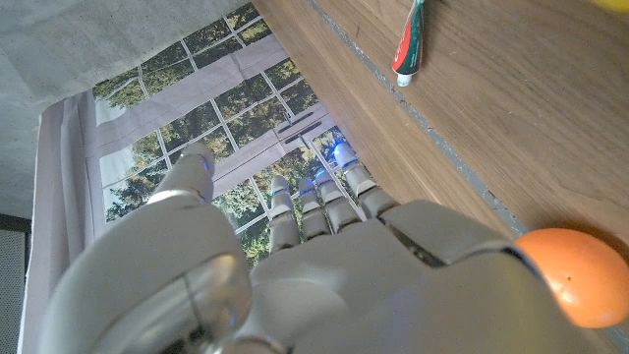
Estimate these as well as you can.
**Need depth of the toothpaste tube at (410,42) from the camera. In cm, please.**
25.1cm

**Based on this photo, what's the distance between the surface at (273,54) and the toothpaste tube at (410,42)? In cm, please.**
68.0cm

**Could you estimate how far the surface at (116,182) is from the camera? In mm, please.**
660mm

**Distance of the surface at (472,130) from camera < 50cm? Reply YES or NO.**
YES

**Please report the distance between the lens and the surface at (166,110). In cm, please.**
76.1cm

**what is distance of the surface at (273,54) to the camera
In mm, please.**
815mm

